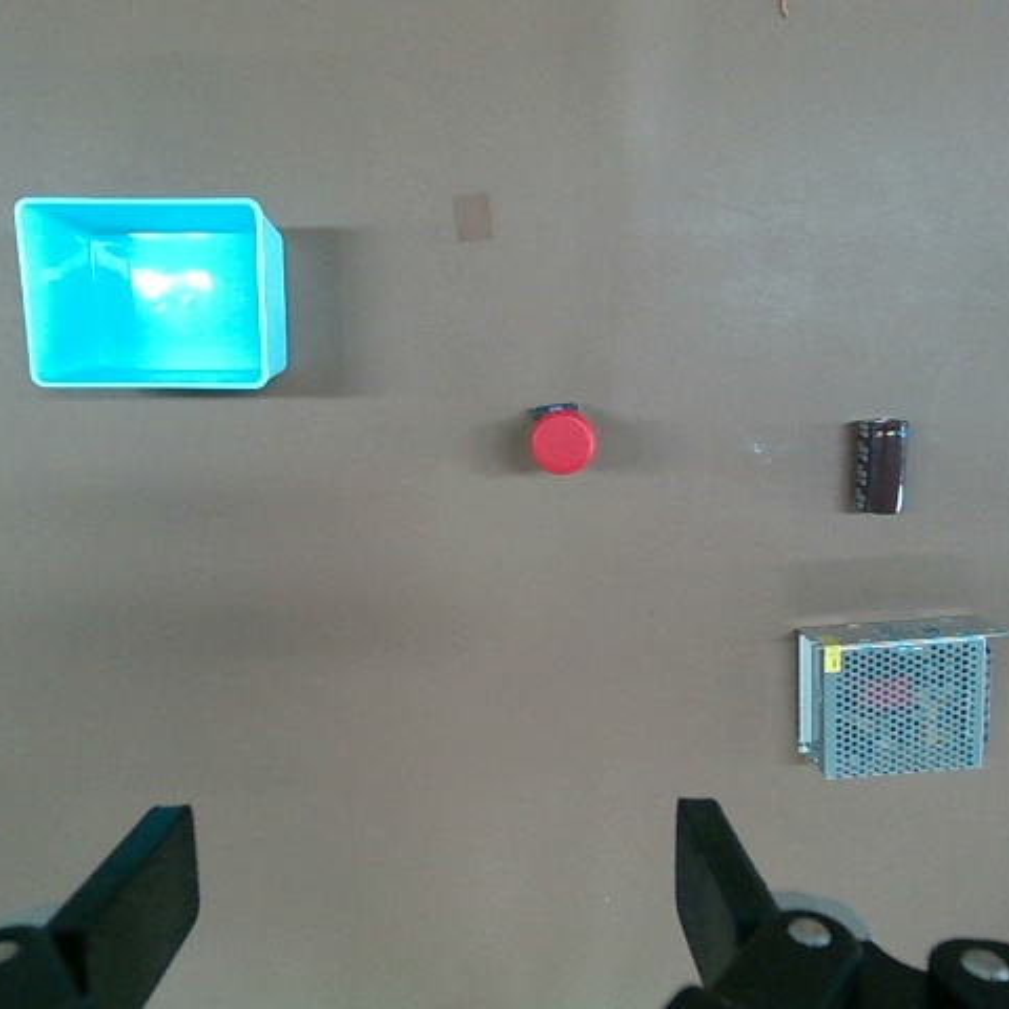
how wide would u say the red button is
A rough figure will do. 4 cm.
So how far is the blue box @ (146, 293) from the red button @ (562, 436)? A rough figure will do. 30 cm.
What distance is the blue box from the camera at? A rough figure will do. 54 cm.
